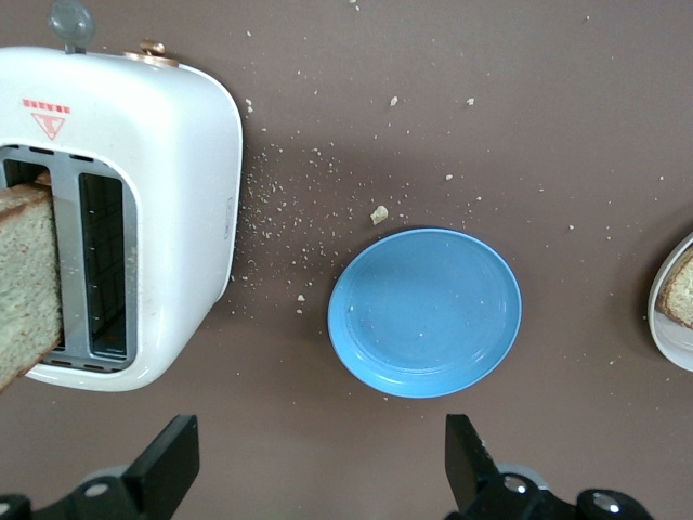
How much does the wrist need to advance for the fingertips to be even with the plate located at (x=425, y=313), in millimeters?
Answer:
283 mm
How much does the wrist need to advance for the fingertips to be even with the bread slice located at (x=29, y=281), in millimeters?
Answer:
84 mm
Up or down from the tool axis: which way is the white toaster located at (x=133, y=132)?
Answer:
Up
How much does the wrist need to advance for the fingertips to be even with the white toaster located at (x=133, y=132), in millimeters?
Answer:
76 mm
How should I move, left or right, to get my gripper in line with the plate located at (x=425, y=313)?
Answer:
Right
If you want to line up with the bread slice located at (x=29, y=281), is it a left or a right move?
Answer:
Left
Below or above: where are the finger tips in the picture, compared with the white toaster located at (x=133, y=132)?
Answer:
Below
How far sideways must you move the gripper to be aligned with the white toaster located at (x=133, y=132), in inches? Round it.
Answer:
Left 4 in
